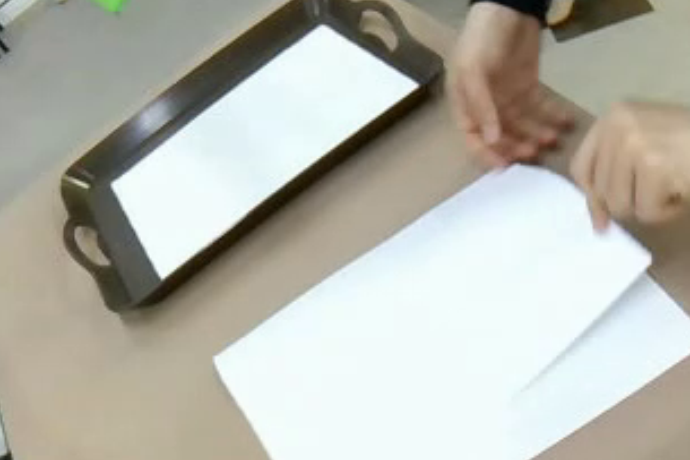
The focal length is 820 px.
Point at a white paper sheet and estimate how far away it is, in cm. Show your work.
Location: (315, 96)
Edge pixels: (137, 230), (369, 54)
Size in the image = sqrt((369 - 137)^2 + (230 - 54)^2) = 291 px
Physical size: about 30.5 cm
Distance = focal length * physical size / size in the image = 820 * 30.5 / 291 = 85.9 cm
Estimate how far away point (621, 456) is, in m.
0.493
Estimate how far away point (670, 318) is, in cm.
53.1
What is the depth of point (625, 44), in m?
1.963
